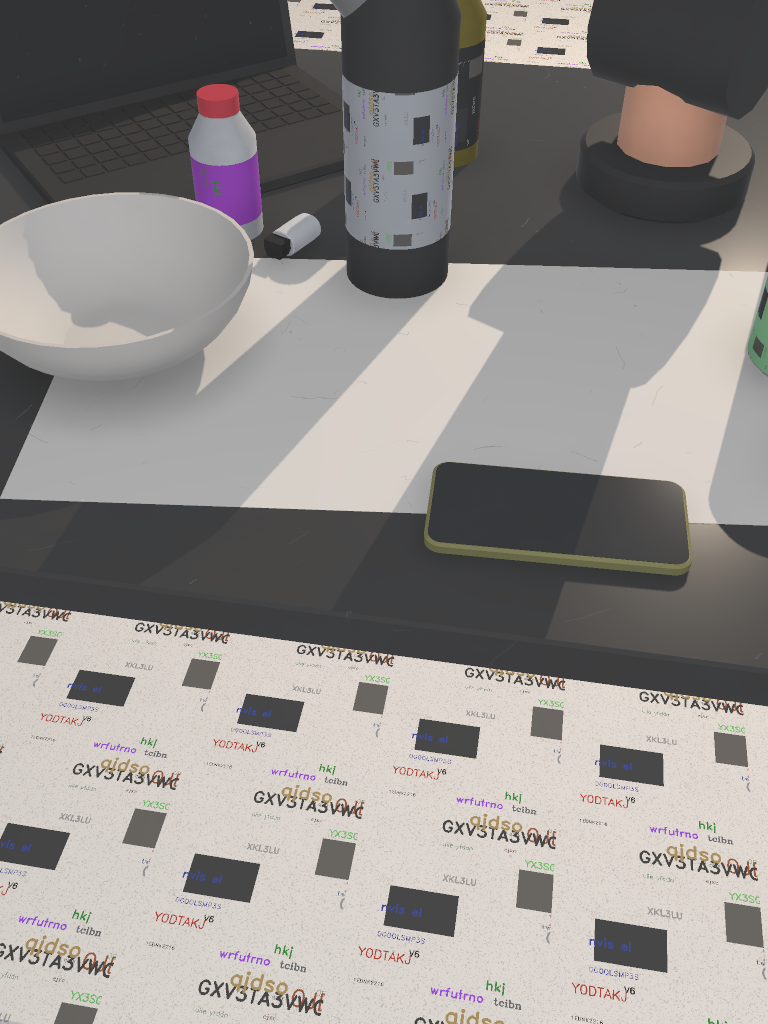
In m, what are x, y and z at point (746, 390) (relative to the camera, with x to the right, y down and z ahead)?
(0.237, -0.079, 0.697)

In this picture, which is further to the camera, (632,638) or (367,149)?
(367,149)

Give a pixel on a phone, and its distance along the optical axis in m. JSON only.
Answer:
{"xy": [558, 518], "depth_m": 0.599}

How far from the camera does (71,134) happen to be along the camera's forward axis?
93.9cm

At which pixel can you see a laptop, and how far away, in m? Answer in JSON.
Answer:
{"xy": [139, 86], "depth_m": 0.983}

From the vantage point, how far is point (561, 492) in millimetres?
614

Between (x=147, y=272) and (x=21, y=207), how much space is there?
17.5 cm

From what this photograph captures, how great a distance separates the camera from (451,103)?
0.69 m

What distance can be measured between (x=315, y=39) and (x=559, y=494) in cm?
294.0

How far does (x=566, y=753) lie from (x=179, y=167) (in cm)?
88.9

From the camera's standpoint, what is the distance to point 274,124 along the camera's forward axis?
3.126 ft

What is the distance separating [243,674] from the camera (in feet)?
4.89

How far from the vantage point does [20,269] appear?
2.427 feet

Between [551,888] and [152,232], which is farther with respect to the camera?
[551,888]

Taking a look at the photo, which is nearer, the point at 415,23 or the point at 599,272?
the point at 415,23

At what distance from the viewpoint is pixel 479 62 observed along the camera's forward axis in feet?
2.86

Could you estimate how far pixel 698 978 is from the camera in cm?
119.0

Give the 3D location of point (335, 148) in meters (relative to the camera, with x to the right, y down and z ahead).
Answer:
(-0.042, -0.314, 0.921)

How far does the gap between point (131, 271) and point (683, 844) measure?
96.2 cm
